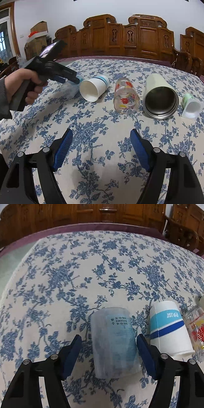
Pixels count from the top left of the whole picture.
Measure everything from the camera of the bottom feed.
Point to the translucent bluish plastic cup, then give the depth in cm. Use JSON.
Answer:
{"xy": [115, 343], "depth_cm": 10.5}

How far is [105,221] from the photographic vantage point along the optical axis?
75.6 centimetres

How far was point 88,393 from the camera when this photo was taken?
4.44 inches

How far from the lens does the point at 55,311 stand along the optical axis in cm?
17.9

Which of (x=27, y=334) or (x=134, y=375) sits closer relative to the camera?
(x=134, y=375)

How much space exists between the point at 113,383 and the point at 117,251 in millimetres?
325

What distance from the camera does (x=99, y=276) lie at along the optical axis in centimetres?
22.3

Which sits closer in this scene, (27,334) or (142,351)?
(142,351)

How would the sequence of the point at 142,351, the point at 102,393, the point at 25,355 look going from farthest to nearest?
the point at 25,355 → the point at 102,393 → the point at 142,351

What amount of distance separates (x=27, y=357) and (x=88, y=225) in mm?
959

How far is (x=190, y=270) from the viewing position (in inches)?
10.75

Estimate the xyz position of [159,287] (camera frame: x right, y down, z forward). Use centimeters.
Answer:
(13.4, -4.5, 21.4)

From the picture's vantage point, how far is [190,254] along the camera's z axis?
0.356m

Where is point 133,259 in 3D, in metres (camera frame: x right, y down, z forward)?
(0.087, -0.132, 0.260)

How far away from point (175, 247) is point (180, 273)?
0.782 feet

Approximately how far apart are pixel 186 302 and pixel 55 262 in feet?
1.183

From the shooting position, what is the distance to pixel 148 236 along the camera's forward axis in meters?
0.373

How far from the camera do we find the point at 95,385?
121 millimetres
